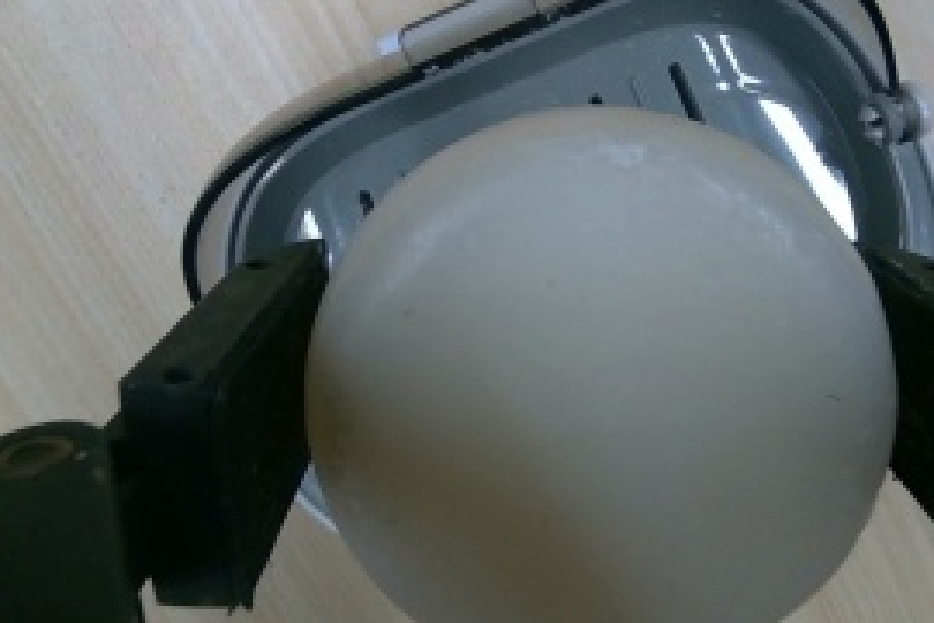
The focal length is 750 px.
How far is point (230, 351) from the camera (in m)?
0.072
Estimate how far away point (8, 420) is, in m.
0.187
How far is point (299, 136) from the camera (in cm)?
14.2
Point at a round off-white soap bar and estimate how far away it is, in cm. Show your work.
Pixel: (600, 361)
Endpoints: (309, 382), (894, 382)
Apparent size = 894 - 309 = 585 px
True size ≈ 6.4 cm
Distance = focal length × true size / apparent size = 750 × 6.4 / 585 = 8.2 cm
